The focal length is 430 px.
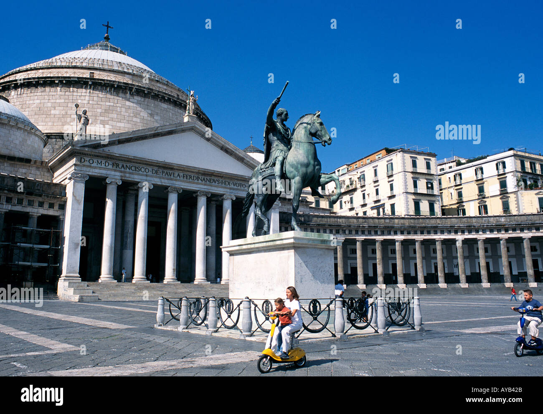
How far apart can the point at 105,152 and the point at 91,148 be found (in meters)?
1.07

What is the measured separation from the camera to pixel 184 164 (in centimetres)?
3822

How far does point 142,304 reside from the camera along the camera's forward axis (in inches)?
1006

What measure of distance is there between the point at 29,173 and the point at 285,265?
3397 cm

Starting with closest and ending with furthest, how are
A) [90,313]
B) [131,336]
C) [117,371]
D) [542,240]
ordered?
[117,371] → [131,336] → [90,313] → [542,240]

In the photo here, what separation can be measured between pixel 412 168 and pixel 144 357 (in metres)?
54.3

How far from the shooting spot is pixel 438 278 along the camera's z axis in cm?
5212

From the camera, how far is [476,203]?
6088cm

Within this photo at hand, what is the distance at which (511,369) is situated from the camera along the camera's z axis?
23.1 ft

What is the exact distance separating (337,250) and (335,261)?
512cm

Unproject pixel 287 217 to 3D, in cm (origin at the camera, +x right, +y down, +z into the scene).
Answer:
(192, 126, 4975)

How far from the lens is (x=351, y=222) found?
51.7m

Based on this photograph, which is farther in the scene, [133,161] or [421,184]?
[421,184]

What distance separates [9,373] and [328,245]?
24.7 feet

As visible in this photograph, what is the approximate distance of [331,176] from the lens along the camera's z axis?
495 inches

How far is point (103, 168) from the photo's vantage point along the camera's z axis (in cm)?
3428

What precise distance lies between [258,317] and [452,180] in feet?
200

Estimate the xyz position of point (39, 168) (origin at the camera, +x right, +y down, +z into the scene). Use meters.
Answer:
(-20.48, -3.42, 37.62)

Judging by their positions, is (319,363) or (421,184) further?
(421,184)

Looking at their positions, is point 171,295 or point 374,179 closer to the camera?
point 171,295

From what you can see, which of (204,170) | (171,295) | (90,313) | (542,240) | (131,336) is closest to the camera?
(131,336)

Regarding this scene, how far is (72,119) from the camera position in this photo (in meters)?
45.4

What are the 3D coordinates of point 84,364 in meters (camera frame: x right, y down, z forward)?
(-3.30, 2.77, 7.53)
